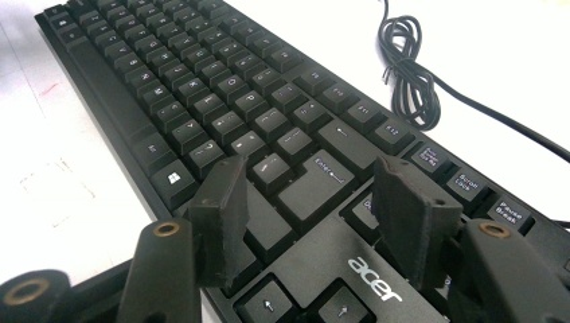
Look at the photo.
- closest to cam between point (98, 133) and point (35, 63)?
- Point (98, 133).
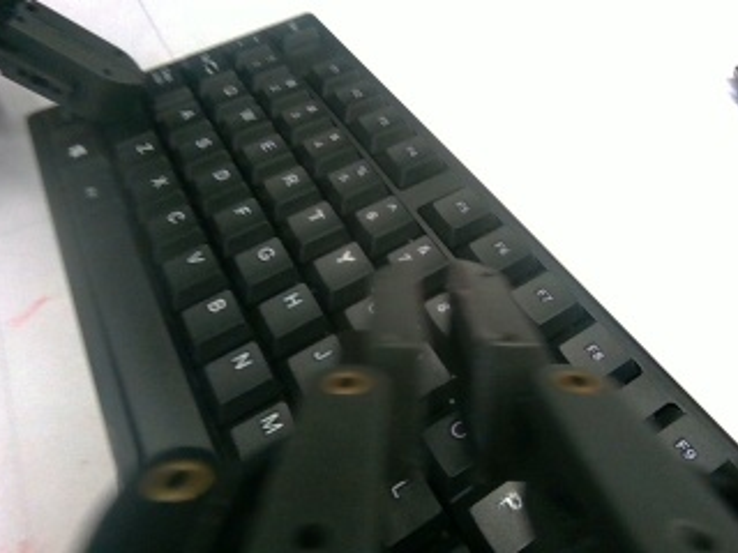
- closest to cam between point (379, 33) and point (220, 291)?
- Point (220, 291).
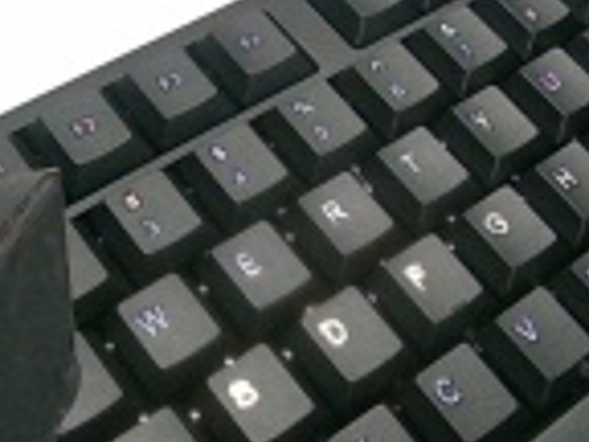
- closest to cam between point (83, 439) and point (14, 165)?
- Point (83, 439).
